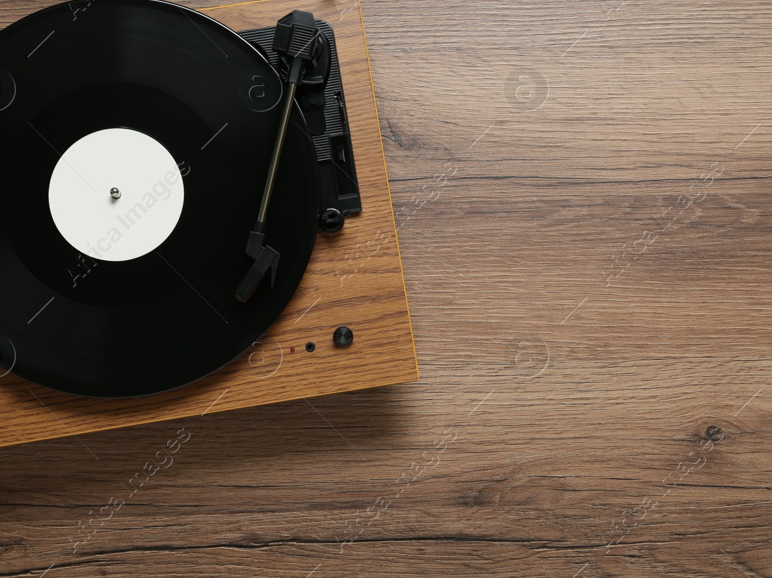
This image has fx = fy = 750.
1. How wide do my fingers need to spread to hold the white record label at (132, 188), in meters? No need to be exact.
around 0.10 meters
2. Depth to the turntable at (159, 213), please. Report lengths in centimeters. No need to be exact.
around 57 centimeters
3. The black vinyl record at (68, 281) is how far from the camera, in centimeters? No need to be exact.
around 55 centimeters
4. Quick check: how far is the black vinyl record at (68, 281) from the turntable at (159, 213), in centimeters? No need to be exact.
around 8 centimeters
